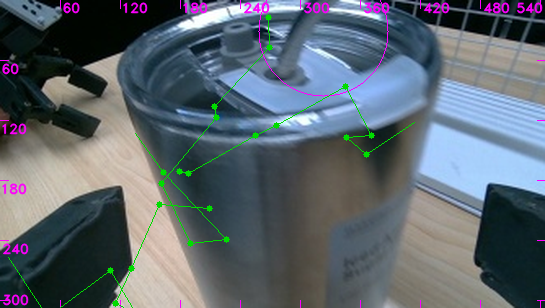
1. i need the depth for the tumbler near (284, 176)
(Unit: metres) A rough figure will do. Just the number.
0.08
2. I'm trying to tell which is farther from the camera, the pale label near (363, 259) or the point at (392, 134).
pale label near (363, 259)
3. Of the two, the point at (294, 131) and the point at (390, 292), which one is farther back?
point at (390, 292)
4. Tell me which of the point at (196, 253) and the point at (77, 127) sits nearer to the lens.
point at (196, 253)
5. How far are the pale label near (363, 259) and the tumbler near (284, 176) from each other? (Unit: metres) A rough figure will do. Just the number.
0.04
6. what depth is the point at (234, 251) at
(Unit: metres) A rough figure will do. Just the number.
0.10
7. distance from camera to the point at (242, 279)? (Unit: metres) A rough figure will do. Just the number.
0.11
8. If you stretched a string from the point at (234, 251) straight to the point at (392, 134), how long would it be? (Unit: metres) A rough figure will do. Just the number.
0.05
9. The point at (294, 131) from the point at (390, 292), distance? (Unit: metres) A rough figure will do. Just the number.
0.18
